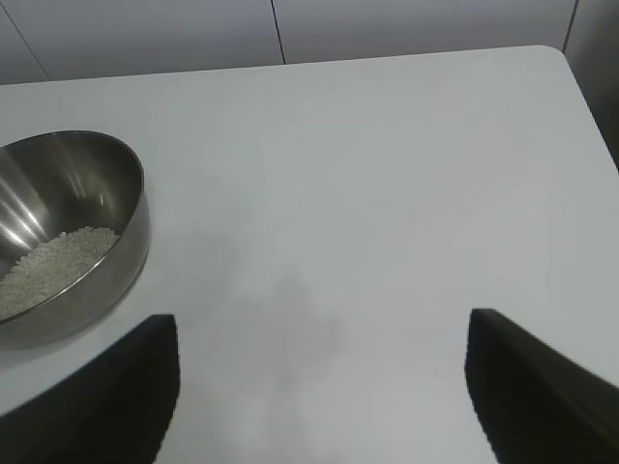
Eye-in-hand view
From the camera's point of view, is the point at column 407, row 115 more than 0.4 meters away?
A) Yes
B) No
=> A) Yes
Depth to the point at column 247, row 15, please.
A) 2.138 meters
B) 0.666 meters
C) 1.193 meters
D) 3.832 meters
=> B) 0.666 meters
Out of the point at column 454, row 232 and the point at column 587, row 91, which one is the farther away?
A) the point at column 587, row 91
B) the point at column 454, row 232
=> A) the point at column 587, row 91
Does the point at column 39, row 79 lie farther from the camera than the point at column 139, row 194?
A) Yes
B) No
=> A) Yes
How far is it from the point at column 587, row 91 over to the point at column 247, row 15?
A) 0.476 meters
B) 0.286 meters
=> A) 0.476 meters
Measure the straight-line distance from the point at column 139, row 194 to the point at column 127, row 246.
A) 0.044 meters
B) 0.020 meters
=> A) 0.044 meters
